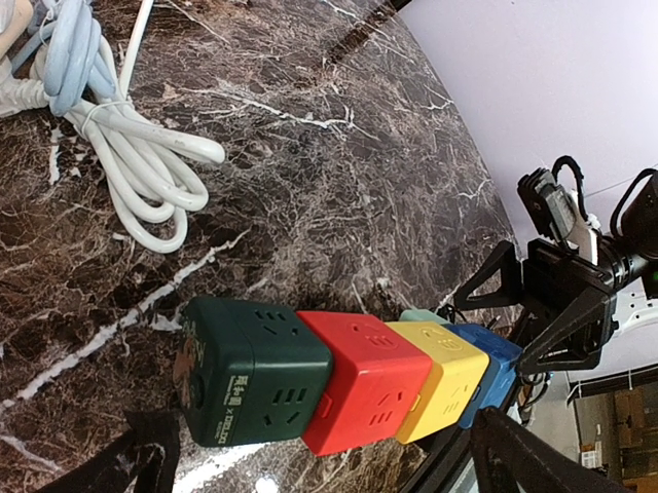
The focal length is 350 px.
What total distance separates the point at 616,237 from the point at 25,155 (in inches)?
17.96

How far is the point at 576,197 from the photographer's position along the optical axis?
0.700 feet

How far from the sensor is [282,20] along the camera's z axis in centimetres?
35.0

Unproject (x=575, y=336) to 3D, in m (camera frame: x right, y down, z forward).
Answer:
(0.190, 0.066, 0.210)

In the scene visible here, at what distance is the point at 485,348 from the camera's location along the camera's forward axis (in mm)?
223

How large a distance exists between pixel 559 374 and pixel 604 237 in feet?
1.707

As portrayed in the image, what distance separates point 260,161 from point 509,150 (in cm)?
60.7

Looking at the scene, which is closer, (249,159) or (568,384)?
(249,159)

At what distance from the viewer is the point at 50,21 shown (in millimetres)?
126

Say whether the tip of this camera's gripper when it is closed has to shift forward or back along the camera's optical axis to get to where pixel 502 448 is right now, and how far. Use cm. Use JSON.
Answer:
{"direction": "back", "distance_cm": 2.4}

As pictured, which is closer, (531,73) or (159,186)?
(159,186)

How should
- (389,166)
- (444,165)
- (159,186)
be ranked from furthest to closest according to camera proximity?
(444,165) → (389,166) → (159,186)

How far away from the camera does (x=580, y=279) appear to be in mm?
215

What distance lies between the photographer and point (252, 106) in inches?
10.85

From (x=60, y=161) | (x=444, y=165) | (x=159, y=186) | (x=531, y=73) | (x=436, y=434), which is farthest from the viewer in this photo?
(x=531, y=73)

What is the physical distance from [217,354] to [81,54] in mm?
126

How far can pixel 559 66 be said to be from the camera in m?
0.526

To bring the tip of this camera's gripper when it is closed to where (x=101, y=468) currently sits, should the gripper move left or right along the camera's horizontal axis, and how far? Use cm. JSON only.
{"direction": "left", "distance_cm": 4.9}

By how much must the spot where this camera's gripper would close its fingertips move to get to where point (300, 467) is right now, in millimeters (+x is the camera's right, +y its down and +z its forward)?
(-15, 90, 108)

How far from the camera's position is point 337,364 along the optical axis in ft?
0.507

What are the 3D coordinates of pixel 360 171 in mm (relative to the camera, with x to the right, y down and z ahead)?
(40, -76, 342)

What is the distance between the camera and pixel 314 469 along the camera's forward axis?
0.673 feet

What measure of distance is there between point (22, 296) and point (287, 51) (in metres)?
0.328

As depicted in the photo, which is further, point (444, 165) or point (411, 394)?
point (444, 165)

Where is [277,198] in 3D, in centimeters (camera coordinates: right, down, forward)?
(-3.2, -3.7, 26.1)

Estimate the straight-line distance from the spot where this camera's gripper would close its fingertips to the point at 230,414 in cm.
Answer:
5.7

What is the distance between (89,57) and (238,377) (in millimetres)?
139
